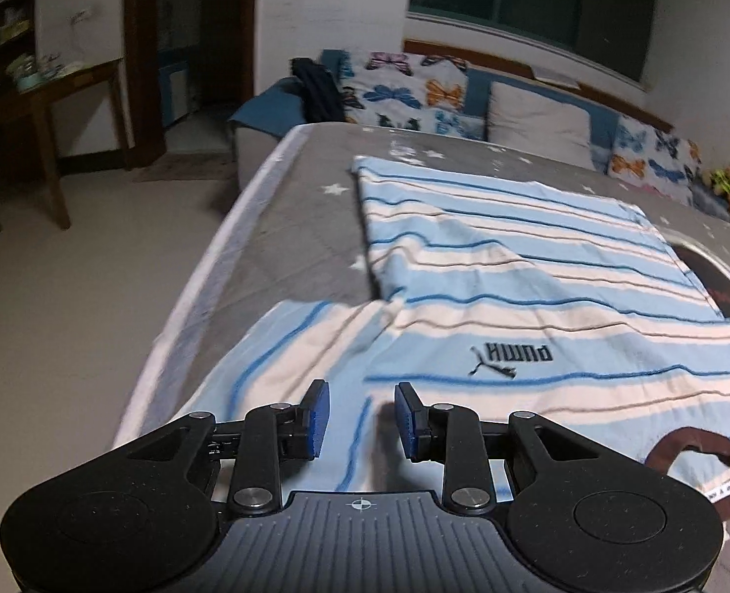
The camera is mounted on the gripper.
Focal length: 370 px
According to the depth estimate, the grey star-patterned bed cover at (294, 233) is 28 cm from the camera.
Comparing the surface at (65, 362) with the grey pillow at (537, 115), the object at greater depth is the grey pillow at (537, 115).
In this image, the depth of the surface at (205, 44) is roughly 273 cm.
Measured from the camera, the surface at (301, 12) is 148 cm away.
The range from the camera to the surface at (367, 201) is 31 cm.
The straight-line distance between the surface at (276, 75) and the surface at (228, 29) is 179 cm.
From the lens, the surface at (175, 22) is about 251 cm away.
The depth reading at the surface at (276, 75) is 173 cm.
